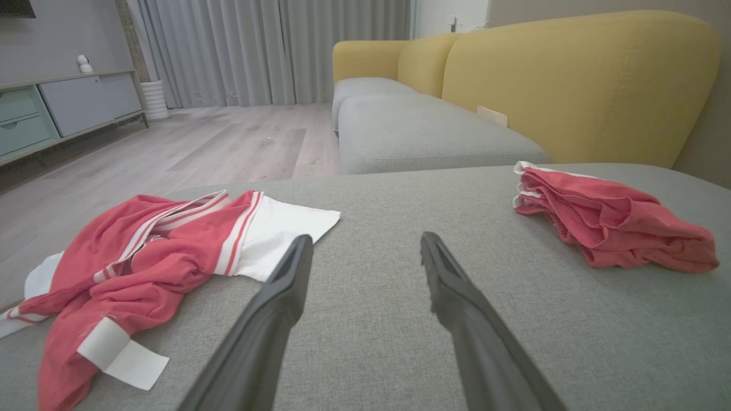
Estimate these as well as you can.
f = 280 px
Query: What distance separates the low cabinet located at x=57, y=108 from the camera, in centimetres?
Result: about 161.8 centimetres
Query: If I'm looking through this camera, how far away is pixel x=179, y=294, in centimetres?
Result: about 23.6 centimetres
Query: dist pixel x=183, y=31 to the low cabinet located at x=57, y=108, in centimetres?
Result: about 214.3 centimetres
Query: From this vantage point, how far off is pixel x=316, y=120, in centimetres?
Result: about 274.8 centimetres
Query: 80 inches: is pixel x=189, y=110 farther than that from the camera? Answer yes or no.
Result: yes
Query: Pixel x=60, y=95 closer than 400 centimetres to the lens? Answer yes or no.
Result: yes
